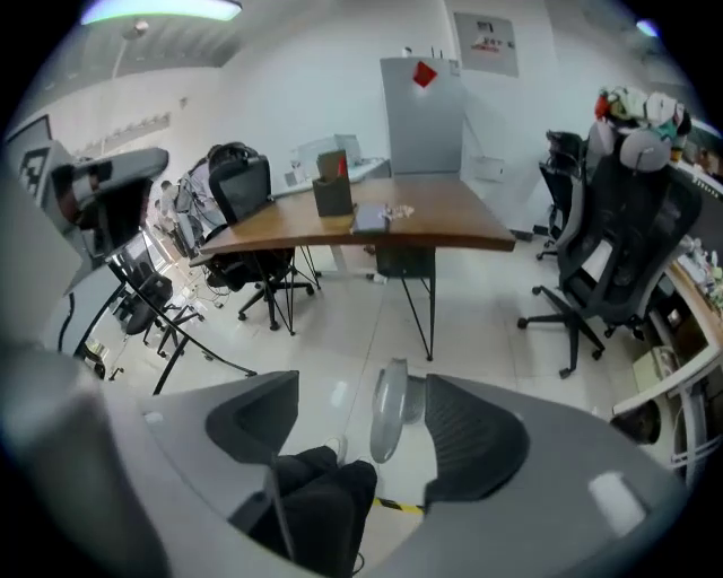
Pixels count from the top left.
<question>Can you tell me which is farther away, the spot at (322, 155) or the spot at (516, 294)?</question>
<answer>the spot at (516, 294)</answer>
<question>What is the depth value of the spot at (423, 265) in mm? Roughly is fine.</question>
<answer>1193 mm</answer>
<question>Which is at a greater distance from the camera, the spot at (414, 297) or the spot at (472, 210)?</question>
<answer>the spot at (414, 297)</answer>
<question>Find the real distance, not the image one, between the spot at (516, 294) and the spot at (322, 155). I need it in mm. Roughly is fine.</question>
<answer>1453 mm</answer>
<question>Estimate how far from the lens the spot at (393, 200) is. I need it in mm. Roughly is fine.</question>
<answer>456 mm</answer>
<question>Judging from the image, how far is the spot at (414, 297) from the spot at (444, 250) in mm? Roughly is fine.</question>
<answer>701 mm</answer>
<question>What distance is the spot at (444, 250) from the camera at in mm? Roughly is fine.</question>
<answer>1513 mm</answer>
